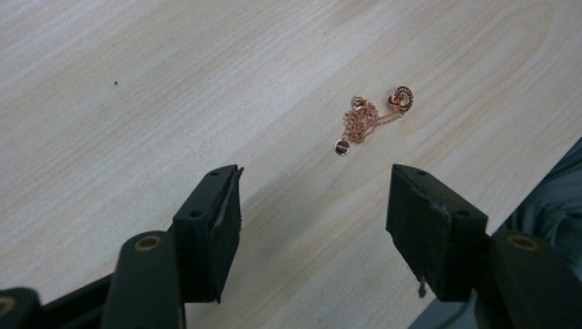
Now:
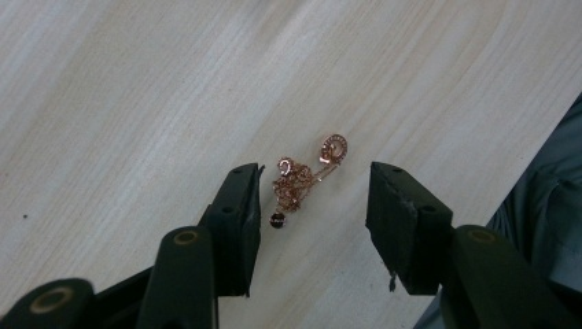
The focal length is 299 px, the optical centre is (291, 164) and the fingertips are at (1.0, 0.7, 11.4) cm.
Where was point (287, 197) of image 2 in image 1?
[354, 129]
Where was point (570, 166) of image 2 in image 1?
[574, 205]
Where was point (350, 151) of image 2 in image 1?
[414, 107]
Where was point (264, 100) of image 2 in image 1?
[350, 48]
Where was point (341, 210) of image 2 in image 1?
[398, 154]
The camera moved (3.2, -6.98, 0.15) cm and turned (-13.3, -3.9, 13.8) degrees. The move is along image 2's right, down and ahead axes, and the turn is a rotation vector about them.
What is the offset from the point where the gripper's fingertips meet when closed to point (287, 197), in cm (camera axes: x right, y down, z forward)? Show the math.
Match in image 1: (354, 129)
Lens distortion: small
With the camera's turn undone = (354, 129) rotated by (13.3, 3.9, -13.8) degrees = (360, 37)
Disparity in y = 37 − 197 = -160 px
Pixels from centre = 37 − 164 = -127 px
Depth = (focal length × move down − pixels from centre × move ahead) / disparity = (299 × (-6.98) − (-127) × 0.15) / (-160) = (-2087.02 − (-19.05)) / (-160) = -2067.97 / (-160) = 12.9 cm
Right of the camera = (x − centre x) × depth / focal length = (287 − 291) × 12.9 / 299 = -0.2 cm
Down from the camera = (y − centre y) × depth / focal length = (197 − 164) × 12.9 / 299 = 1.4 cm
Offset = (right, down, depth) − fingertips = (-0.2, 1.4, 12.9) − (1.0, 0.7, 11.4) = (-1.2, 0.7, 1.5) cm
Would closing now pinch that exact spot? maybe
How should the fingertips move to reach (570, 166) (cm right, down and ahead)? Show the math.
Match in image 1: (574, 205)
Lens distortion: small
With the camera's turn undone = (574, 205) rotated by (13.3, 3.9, -13.8) degrees = (616, 58)
Disparity in y = 58 − 166 = -108 px
Pixels from centre = 58 − 164 = -106 px
Depth = (focal length × move down − pixels from centre × move ahead) / disparity = (299 × (-6.98) − (-106) × 0.15) / (-108) = (-2087.02 − (-15.9)) / (-108) = -2071.12 / (-108) = 19.2 cm
Right of the camera ≈ 18.1 cm
Down from the camera ≈ 0.1 cm
Offset = (right, down, depth) − fingertips = (18.1, 0.1, 19.2) − (1.0, 0.7, 11.4) = (17.1, -0.6, 7.8) cm
Would closing now pinch that exact spot? no
